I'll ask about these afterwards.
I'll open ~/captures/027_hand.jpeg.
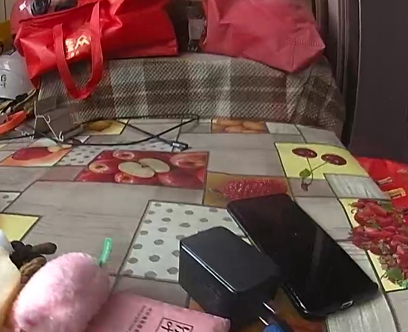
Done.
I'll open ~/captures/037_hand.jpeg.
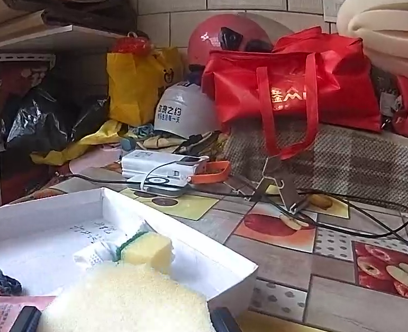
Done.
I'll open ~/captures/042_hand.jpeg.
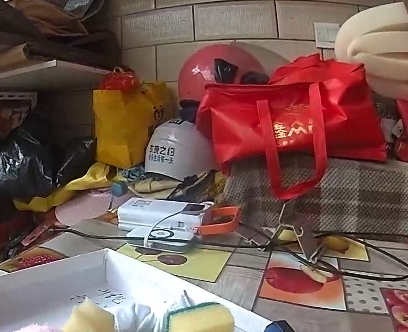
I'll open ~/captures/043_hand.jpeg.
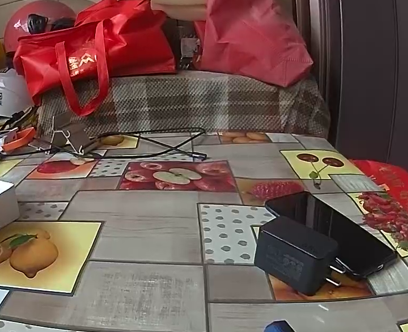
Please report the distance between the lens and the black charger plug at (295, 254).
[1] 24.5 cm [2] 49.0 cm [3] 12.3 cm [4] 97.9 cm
1
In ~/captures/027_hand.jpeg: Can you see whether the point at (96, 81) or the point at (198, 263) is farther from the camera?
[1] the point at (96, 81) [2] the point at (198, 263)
1
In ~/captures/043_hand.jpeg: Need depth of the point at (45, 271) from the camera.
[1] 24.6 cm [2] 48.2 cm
1
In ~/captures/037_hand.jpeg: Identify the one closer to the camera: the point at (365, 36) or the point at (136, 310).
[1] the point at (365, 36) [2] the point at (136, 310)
2
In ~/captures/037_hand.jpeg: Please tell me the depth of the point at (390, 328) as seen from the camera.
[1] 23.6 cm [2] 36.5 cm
1
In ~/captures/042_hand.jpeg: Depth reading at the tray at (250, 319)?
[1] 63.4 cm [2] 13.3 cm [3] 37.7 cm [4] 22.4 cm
4
